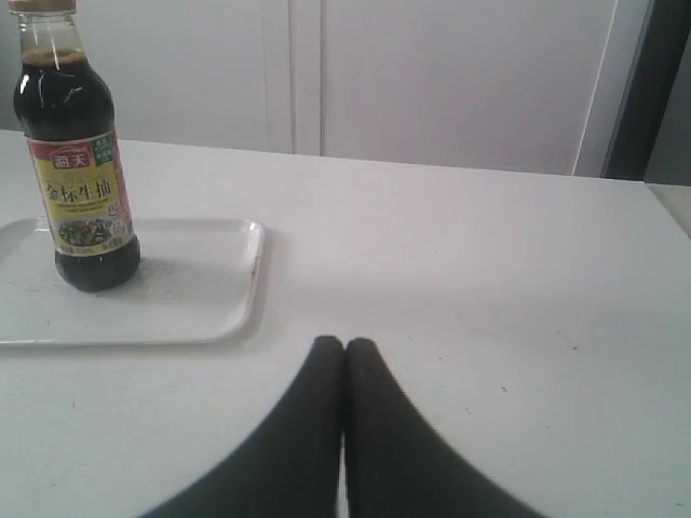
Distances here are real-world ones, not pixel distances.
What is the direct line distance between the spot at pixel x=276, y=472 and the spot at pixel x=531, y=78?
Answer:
1.116m
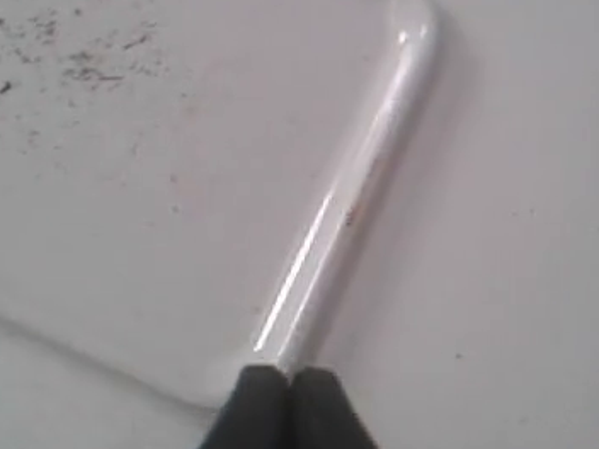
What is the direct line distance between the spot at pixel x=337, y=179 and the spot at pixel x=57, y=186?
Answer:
0.111m
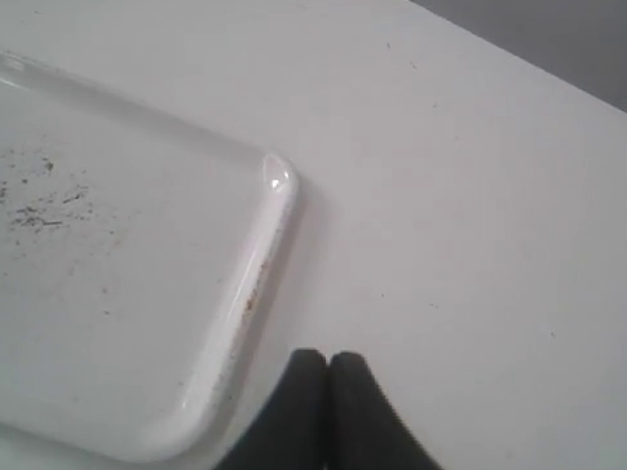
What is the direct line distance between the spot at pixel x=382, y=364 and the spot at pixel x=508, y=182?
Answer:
0.173m
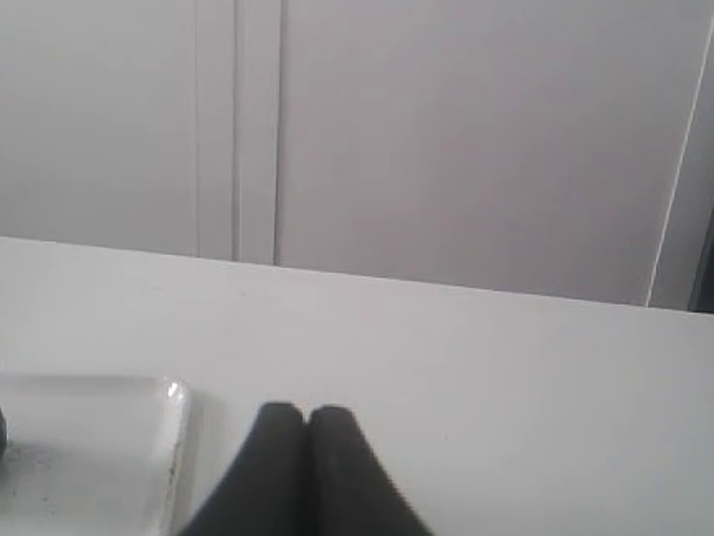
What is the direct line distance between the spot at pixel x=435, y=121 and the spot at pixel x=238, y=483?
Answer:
1.081m
